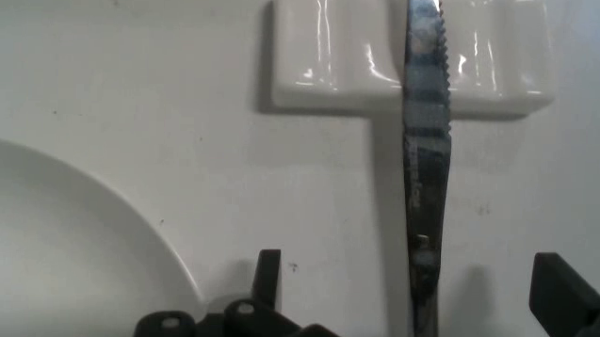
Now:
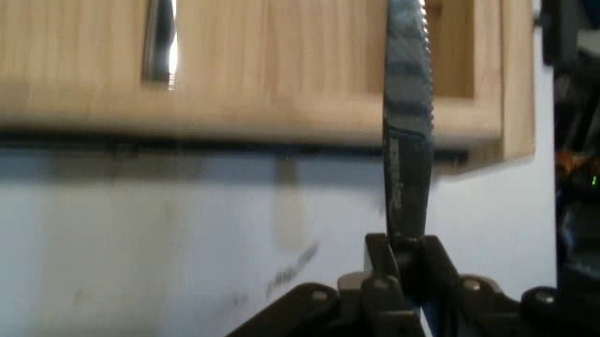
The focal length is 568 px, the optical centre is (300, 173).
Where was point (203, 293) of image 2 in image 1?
out of view
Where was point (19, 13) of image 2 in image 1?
out of view
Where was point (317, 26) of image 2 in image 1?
out of view
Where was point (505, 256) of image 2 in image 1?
out of view
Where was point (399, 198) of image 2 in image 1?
moved
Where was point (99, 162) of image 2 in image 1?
out of view
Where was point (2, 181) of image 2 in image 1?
out of view
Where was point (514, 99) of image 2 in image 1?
out of view
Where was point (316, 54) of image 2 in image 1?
out of view
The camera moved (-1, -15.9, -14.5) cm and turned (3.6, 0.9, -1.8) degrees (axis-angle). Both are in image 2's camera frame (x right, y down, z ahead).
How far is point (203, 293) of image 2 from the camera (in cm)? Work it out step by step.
Match in image 1: out of view, so can't triangulate
Depth by eye ≈ 36.7 cm
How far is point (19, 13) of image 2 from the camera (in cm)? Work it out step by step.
Match in image 1: out of view, so can't triangulate
Depth by eye ≈ 35.3 cm
